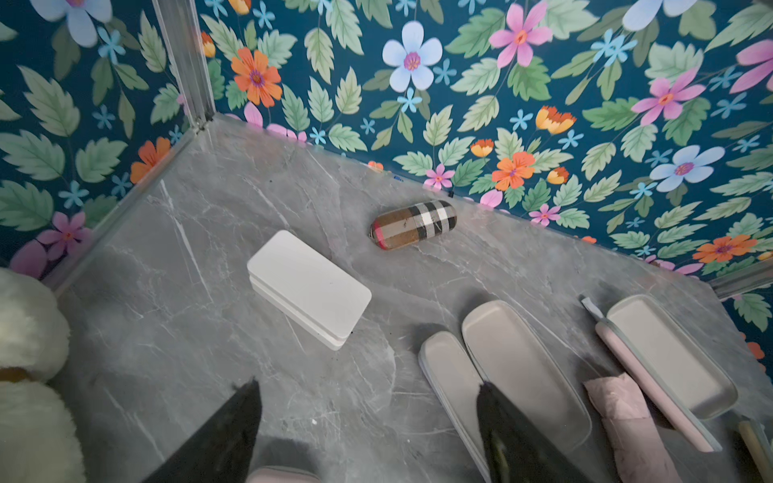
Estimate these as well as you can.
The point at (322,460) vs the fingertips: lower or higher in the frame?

Lower.

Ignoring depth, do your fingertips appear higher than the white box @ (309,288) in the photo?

No.

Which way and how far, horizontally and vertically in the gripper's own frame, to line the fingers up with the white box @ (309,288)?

2.9 inches left, 3.8 inches down.

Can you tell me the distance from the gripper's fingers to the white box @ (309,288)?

Roughly 9.0 inches.

